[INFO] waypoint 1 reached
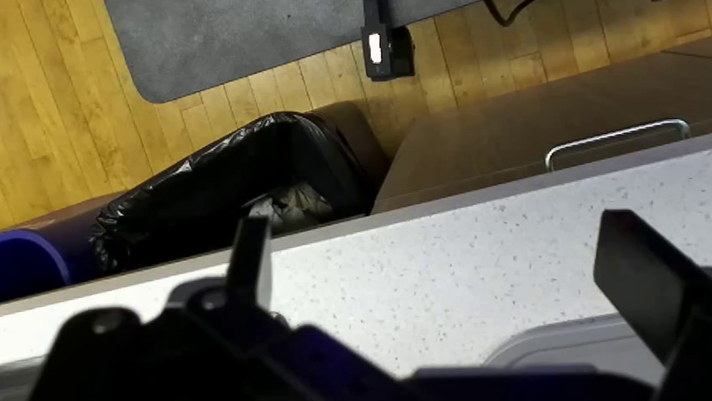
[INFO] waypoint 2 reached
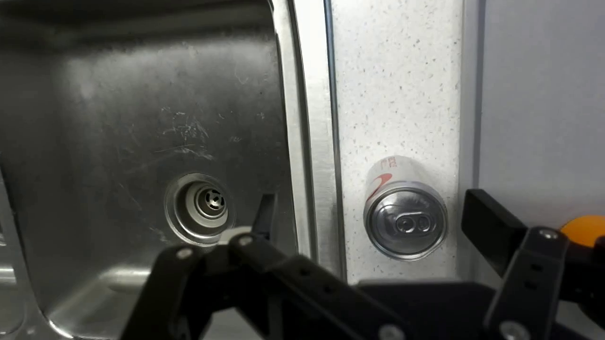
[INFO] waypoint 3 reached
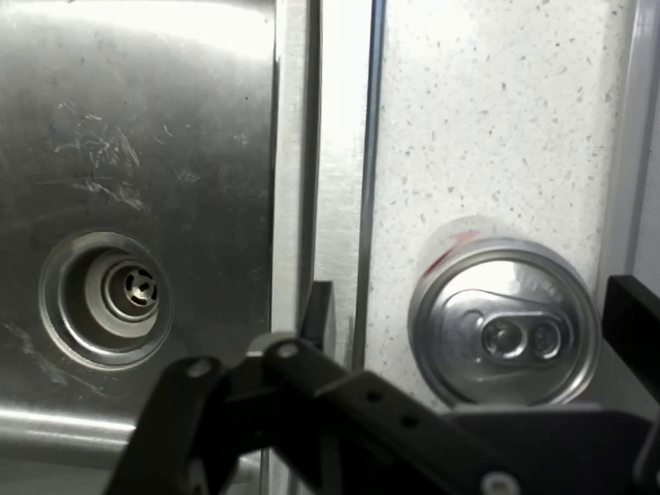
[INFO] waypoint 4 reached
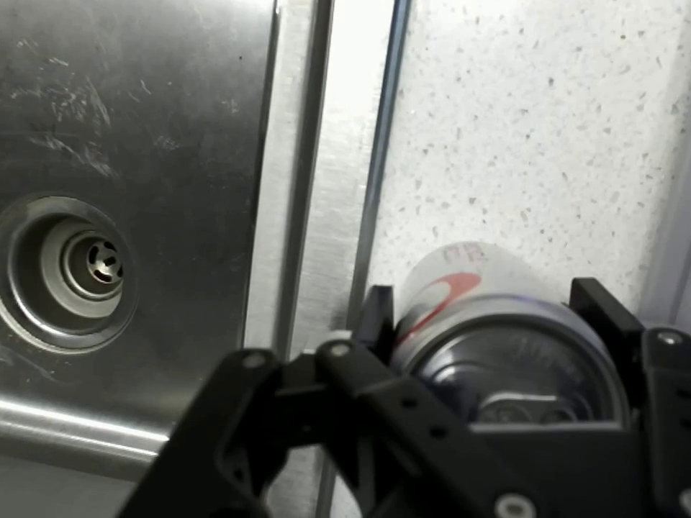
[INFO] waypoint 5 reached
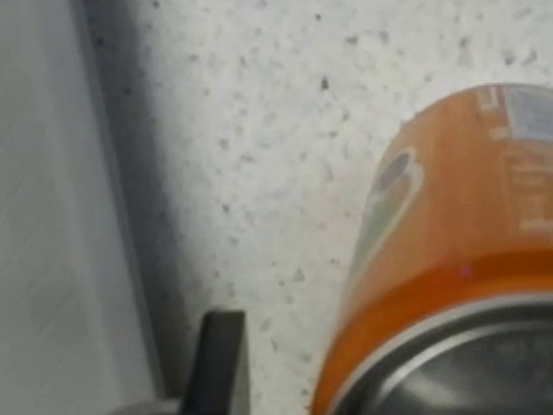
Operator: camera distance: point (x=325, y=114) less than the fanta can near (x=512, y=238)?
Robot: No
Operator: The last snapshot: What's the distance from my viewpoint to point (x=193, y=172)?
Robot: 20.8 centimetres
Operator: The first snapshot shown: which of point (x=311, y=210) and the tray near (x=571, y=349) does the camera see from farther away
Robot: Point (x=311, y=210)
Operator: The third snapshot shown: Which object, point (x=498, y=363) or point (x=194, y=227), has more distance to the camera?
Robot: Point (x=194, y=227)
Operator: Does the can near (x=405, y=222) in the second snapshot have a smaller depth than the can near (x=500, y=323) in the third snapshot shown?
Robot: No
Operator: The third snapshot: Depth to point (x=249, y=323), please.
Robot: 41.0 centimetres
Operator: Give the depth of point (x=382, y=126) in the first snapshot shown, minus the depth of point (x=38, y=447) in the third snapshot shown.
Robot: 88.2 centimetres
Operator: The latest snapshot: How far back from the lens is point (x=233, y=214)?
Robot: 21.0 centimetres
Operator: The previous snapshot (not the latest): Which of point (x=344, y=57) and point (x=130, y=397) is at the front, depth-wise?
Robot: Point (x=344, y=57)
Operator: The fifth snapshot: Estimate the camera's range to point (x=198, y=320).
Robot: 22.1 centimetres
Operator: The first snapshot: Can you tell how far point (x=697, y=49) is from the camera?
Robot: 99.1 centimetres
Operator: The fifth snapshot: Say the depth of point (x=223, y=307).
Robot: 21.9 centimetres
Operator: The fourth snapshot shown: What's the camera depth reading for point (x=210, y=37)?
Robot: 34.2 centimetres
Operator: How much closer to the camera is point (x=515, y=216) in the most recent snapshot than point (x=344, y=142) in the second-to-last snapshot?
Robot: 9.3 centimetres
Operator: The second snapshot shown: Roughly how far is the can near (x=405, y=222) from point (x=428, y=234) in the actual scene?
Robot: 1.8 centimetres
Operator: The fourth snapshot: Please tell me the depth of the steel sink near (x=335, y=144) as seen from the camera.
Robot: 21.1 centimetres
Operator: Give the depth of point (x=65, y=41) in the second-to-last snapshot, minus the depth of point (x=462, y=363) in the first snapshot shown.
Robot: -7.3 centimetres
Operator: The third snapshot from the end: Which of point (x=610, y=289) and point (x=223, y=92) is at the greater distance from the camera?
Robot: Point (x=223, y=92)
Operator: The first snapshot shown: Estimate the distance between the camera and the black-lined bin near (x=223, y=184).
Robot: 84.4 centimetres
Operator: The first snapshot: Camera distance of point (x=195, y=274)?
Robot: 44.6 centimetres
